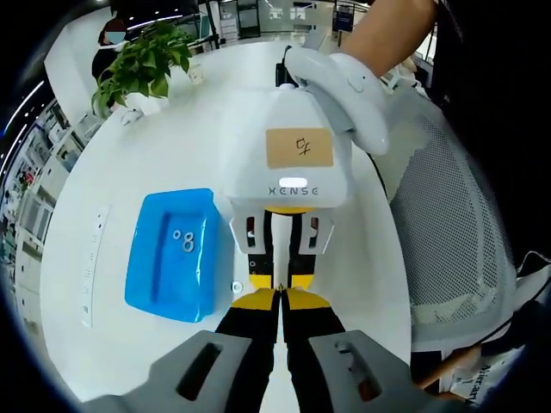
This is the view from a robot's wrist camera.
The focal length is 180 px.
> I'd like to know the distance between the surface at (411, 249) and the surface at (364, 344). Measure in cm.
About 27.2 cm, straight-line.
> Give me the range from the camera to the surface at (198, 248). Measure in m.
About 0.237 m from the camera.
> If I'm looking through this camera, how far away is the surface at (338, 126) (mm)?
Roughly 70 mm from the viewpoint.
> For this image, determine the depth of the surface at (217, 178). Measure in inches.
Looks like 11.9 in.
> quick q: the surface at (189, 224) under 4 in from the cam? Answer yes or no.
No.
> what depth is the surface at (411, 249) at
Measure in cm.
Somewhere near 23.8 cm.
